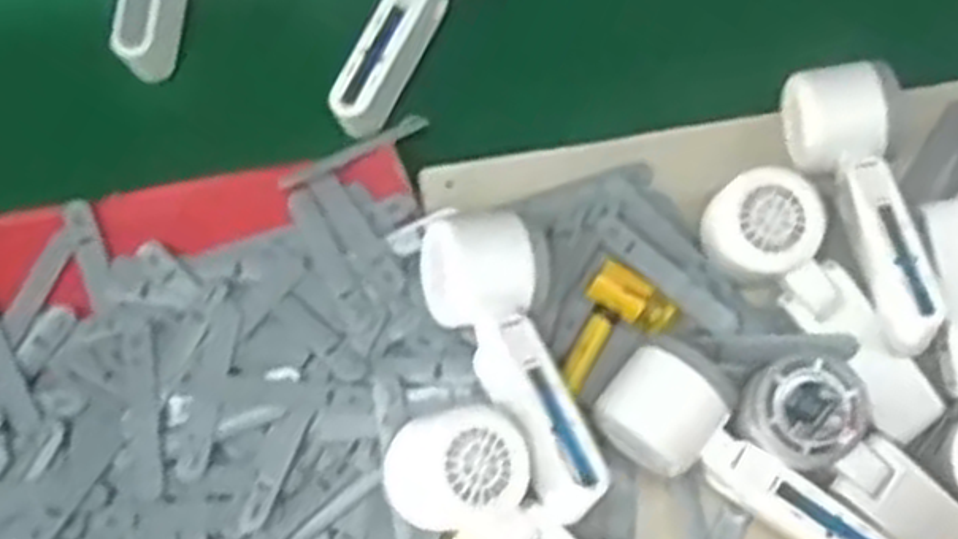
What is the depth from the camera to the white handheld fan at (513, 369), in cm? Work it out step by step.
Opposite edges: (471, 214), (562, 524)
Real size across the line of sight ≈ 16.4 cm
Size in the image = sqrt((562 - 471)^2 + (524 - 214)^2) = 323 px
Focal length ≈ 1180 px
Depth = focal length * real size / size in the image = 1180 * 16.4 / 323 = 59.9 cm
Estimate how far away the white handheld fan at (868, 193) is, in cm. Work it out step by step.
Opposite edges: (829, 66), (896, 354)
Real size across the line of sight ≈ 16.0 cm
Size in the image = sqrt((896 - 829)^2 + (354 - 66)^2) = 296 px
Depth = focal length * real size / size in the image = 1180 * 16.0 / 296 = 63.8 cm
